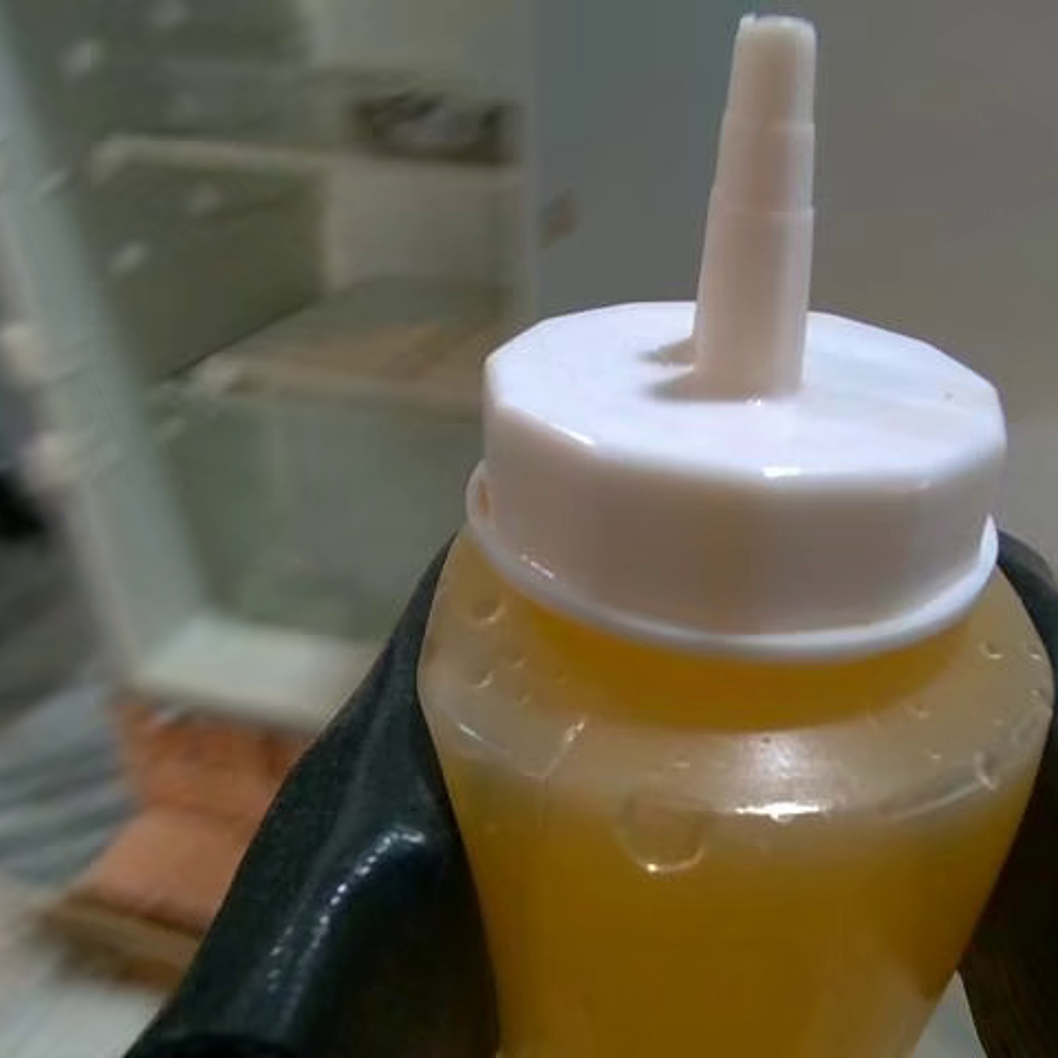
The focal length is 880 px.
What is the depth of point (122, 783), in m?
0.925
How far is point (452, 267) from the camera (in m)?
0.854
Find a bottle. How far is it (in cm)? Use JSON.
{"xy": [735, 677], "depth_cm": 5.6}
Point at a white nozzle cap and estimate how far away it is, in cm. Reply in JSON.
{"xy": [657, 461], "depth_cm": 5.4}
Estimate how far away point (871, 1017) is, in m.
0.063
